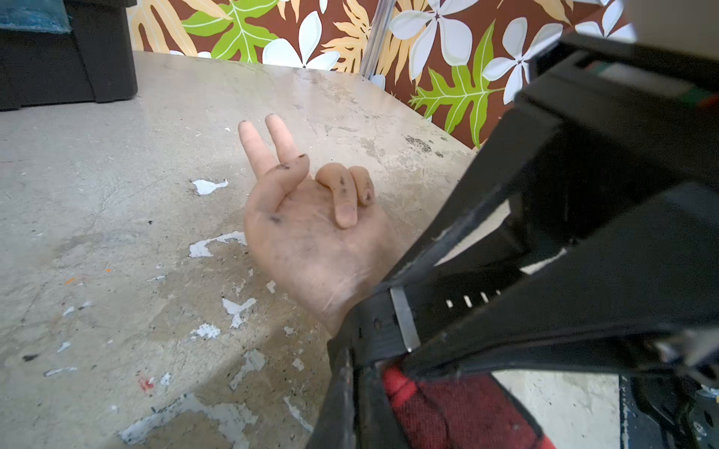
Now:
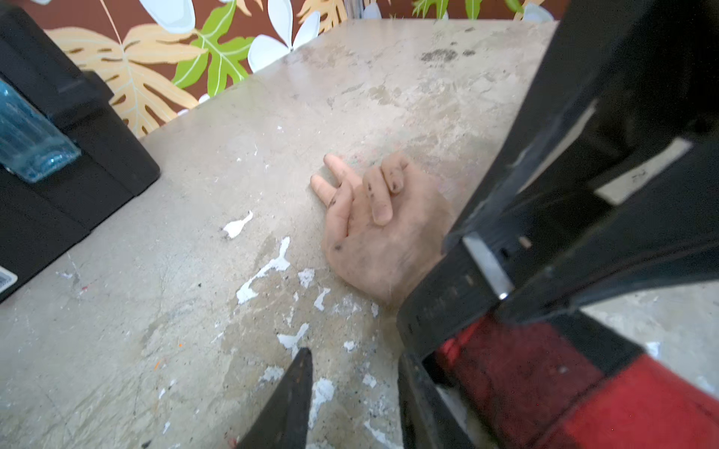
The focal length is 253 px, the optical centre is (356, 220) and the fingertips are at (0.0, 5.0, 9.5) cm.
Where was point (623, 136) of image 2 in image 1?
[525, 237]
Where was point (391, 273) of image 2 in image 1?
[341, 281]
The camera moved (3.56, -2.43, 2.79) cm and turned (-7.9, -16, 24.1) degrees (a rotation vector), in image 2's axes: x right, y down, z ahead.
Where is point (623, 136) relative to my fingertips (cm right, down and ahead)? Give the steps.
In image 1: (525, 237)
Lens distortion: small, but non-square pixels can throw off triangulation
Depth ≈ 7.9 cm
Right of the camera = (x − centre x) × depth ÷ focal length = (623 − 356) × 7.9 ÷ 253 = 8.3 cm
Down from the camera = (y − centre y) × depth ÷ focal length = (136 − 220) × 7.9 ÷ 253 = -2.6 cm
From the fingertips = (right, down, depth) − fingertips = (8.3, -2.6, 7.9) − (0.0, 5.0, 9.5) = (8.3, -7.6, -1.6) cm
Between the fingers? no
